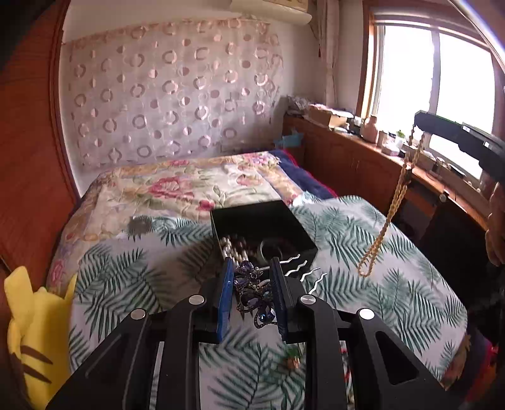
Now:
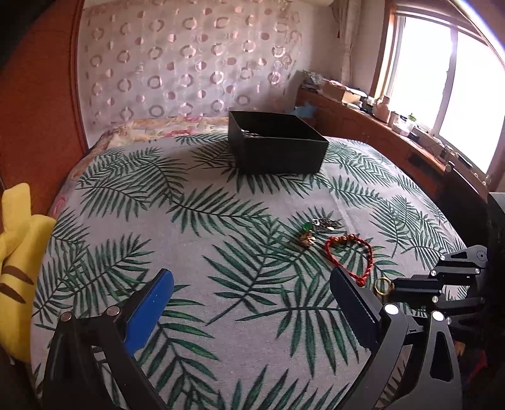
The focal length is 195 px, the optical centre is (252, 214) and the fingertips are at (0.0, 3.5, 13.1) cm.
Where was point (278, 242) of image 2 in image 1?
[268, 369]
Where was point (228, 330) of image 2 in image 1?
out of view
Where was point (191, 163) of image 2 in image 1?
[179, 278]
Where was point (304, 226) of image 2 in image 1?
[290, 350]
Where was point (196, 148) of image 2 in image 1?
[181, 252]
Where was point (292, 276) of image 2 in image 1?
[279, 395]
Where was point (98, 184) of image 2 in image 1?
[95, 300]
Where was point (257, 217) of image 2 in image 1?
[248, 346]
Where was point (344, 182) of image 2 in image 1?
[334, 277]
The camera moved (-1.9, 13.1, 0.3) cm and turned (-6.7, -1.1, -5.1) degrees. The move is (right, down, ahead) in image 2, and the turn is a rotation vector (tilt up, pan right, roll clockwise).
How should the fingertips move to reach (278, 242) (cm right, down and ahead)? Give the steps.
Match in image 1: (268, 369)
Lens distortion: too large to triangulate
Depth ≈ 18.7 cm
Right of the camera = (x - centre x) · depth / focal length = (278 - 252) · 18.7 / 195 = 2.5 cm
Down from the camera = (y - centre y) · depth / focal length = (242 - 214) · 18.7 / 195 = 2.7 cm
From the fingertips = (right, down, depth) - fingertips = (2.5, 2.7, 18.7) - (0.0, 3.5, 13.1) = (2.5, -0.8, 5.6) cm
If I closed now, would that point be between the fingertips? no
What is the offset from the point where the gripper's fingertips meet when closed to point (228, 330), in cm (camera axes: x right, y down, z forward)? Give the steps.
Match in image 1: out of view, so can't triangulate
Depth ≈ 12.2 cm
Right of the camera ≈ -1.7 cm
Down from the camera ≈ 8.3 cm
From the fingertips = (right, down, depth) - fingertips = (-1.7, 8.3, 12.2) - (0.0, 3.5, 13.1) = (-1.7, 4.8, -0.9) cm
If I closed now, would that point be between the fingertips? no
